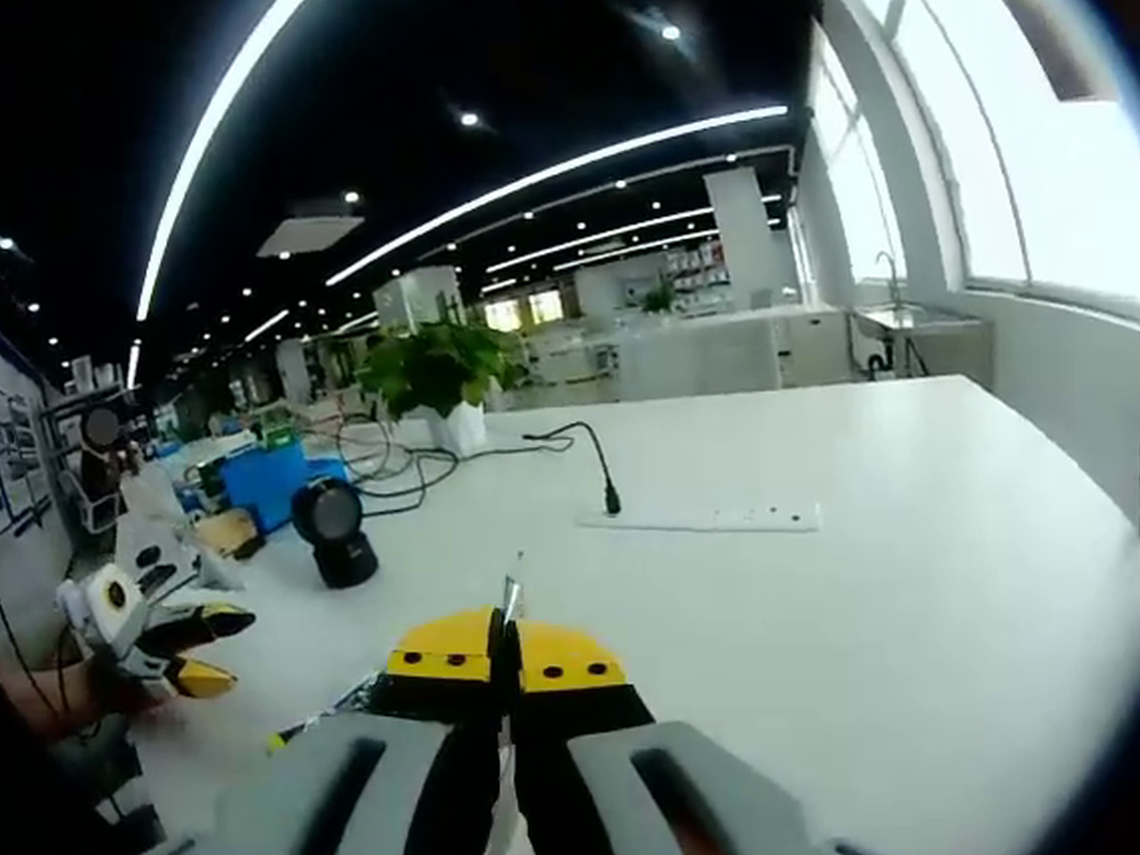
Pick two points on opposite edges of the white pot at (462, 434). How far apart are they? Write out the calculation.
Real size ≈ 13.2 cm
Opposite edges: (431, 434), (485, 426)
Size in the image = √((485 − 431)² + (434 − 426)²) = 55 px
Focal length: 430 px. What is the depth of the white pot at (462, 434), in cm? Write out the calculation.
Depth = focal length × real size ÷ size in the image = 430 × 13.2 ÷ 55 = 103.2 cm
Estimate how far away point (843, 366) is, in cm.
212.9
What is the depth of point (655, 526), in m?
0.469
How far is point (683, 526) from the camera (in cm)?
45.2
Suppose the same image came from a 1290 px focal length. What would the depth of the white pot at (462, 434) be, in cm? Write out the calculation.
Depth = focal length × real size ÷ size in the image = 1290 × 13.2 ÷ 55 = 309.6 cm
